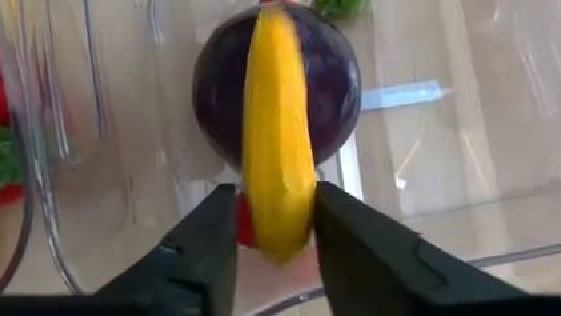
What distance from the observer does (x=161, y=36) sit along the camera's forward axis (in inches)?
8.30

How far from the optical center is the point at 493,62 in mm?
219

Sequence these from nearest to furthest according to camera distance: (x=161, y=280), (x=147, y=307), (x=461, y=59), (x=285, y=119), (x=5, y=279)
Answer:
1. (x=147, y=307)
2. (x=161, y=280)
3. (x=285, y=119)
4. (x=5, y=279)
5. (x=461, y=59)

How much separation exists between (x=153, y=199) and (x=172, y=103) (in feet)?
0.15

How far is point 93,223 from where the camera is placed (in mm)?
197

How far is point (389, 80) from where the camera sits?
0.704 ft

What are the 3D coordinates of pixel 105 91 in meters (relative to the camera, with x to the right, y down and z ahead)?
(-0.087, -0.033, 0.206)

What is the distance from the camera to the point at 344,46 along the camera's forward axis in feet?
0.53

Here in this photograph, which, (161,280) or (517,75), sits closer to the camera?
(161,280)

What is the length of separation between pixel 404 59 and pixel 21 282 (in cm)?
21.1

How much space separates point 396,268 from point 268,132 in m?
0.04

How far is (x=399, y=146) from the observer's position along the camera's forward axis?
0.21m

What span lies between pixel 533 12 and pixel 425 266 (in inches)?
8.02

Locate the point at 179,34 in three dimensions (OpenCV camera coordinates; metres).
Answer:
(-0.051, -0.063, 0.212)

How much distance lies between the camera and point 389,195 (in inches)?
8.15

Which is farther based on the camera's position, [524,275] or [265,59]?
[524,275]

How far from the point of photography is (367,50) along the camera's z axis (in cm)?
21.6
